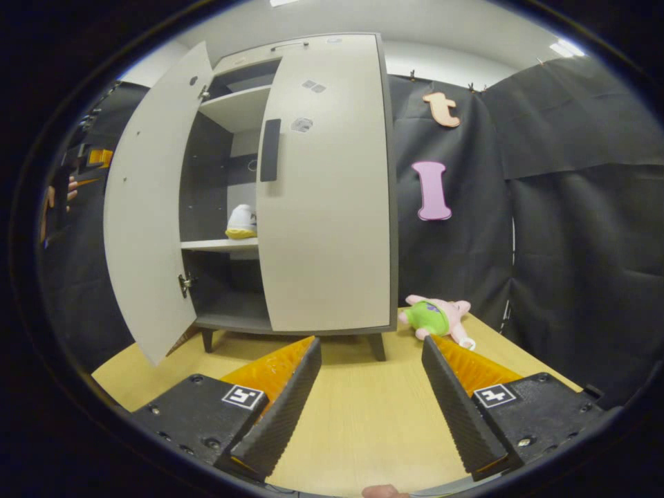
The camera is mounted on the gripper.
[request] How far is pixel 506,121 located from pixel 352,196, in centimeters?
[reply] About 110.2 cm, straight-line.
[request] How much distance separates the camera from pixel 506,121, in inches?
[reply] Around 27.1 in.
